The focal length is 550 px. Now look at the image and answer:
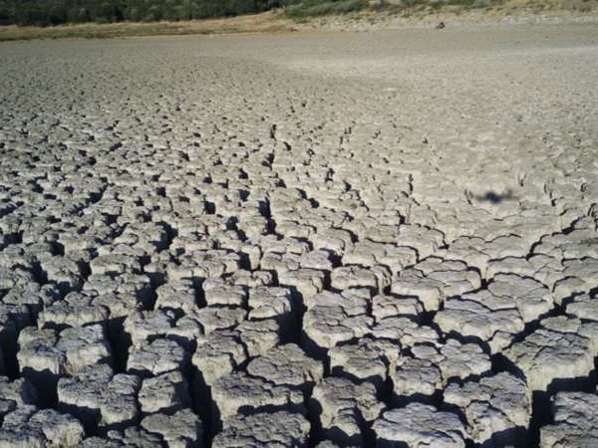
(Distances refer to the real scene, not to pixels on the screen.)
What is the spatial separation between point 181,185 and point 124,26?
29.2 m

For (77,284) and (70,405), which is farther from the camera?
(77,284)

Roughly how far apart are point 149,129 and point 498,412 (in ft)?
16.2

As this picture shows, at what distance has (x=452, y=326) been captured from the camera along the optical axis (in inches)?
79.4

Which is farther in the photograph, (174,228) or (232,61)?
(232,61)

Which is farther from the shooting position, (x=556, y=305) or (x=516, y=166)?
(x=516, y=166)

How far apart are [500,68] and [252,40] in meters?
12.0

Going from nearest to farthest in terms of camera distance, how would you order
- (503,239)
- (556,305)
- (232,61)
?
(556,305) < (503,239) < (232,61)

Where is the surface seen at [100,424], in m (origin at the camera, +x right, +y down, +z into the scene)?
(-0.59, 0.59, 1.62)

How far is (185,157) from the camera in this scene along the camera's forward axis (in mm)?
4610

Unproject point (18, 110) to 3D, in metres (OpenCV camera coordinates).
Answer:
(-3.70, -1.51, 7.22)

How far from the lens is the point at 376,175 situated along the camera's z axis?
3914 mm

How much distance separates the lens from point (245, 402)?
1.67 metres

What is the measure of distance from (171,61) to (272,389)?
12.9 metres

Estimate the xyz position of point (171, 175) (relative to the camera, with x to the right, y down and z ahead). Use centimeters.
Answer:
(-94, -36, 406)

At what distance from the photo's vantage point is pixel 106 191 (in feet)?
12.3

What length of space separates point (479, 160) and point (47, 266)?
313cm

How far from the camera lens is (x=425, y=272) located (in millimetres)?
2431

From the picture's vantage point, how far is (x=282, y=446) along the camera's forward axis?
4.88 feet

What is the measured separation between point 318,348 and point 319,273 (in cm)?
53

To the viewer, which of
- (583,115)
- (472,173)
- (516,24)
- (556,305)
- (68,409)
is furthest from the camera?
(516,24)

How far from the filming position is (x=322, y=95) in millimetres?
7972

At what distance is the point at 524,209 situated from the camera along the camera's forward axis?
10.4 feet
